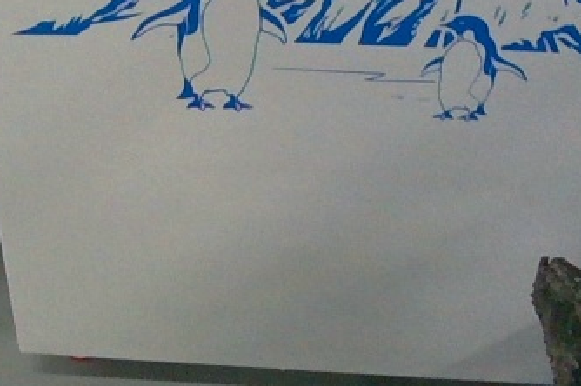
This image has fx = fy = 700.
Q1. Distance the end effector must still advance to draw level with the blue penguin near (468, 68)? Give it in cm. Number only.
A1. 33.4

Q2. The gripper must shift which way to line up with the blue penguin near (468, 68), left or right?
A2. right

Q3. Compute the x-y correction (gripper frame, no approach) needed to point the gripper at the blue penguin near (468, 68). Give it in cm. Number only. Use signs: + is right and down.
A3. [17.0, 12.1]

